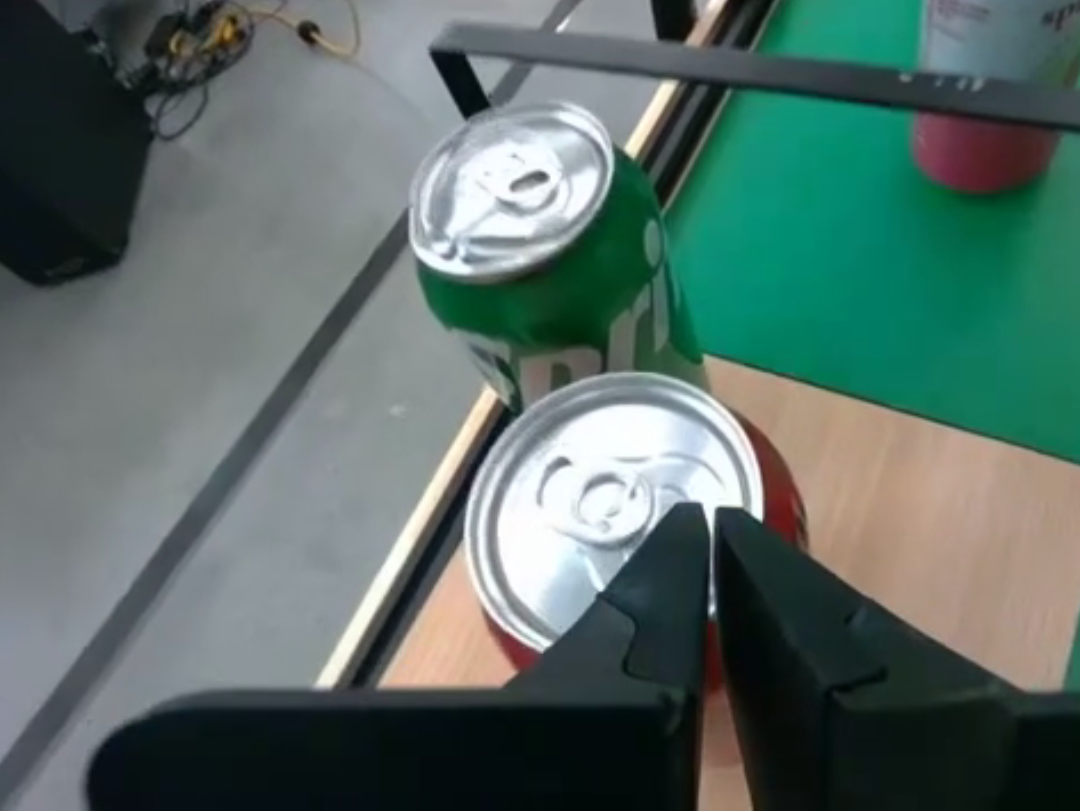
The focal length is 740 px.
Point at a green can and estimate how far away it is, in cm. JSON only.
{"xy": [551, 286], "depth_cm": 16.8}
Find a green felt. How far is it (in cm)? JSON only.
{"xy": [1017, 311], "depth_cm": 31.2}
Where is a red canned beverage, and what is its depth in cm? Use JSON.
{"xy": [626, 446], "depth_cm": 12.5}
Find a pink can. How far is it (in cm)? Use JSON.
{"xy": [1003, 33], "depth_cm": 27.2}
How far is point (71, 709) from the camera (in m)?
1.283
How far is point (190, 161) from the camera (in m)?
2.016
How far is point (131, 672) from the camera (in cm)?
128.8
